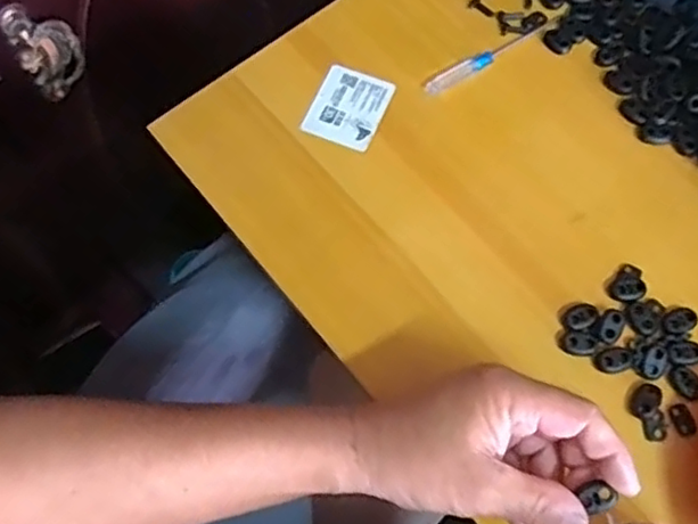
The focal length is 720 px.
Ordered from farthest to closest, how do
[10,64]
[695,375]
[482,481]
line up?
[10,64] → [695,375] → [482,481]

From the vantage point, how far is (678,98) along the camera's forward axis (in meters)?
0.486

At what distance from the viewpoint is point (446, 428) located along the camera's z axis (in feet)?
1.128

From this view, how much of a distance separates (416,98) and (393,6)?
0.260 feet

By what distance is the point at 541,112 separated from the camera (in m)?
0.500

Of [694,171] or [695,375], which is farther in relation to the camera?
[694,171]

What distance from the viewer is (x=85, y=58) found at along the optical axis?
0.513 meters

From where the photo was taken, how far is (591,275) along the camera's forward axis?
0.453 metres

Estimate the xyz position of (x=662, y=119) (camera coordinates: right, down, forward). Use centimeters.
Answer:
(21.0, -9.6, 48.5)

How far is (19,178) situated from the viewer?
0.559m

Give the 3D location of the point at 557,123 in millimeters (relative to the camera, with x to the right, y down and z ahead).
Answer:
(143, -95, 495)

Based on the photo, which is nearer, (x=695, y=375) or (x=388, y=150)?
(x=695, y=375)

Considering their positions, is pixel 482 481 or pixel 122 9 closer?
pixel 482 481

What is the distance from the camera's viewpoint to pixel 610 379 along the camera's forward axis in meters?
0.425

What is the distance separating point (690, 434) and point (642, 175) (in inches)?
6.62

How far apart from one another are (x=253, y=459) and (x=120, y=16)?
33.9 cm

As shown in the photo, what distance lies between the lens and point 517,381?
0.357 metres

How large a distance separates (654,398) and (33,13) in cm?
44.8

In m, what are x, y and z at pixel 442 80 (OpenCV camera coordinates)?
(0.065, -0.127, 0.502)

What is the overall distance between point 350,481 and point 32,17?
1.145 feet

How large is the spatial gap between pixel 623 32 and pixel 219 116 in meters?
0.290

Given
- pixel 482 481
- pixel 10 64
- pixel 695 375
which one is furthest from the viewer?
pixel 10 64

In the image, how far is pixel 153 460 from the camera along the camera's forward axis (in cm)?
34.6
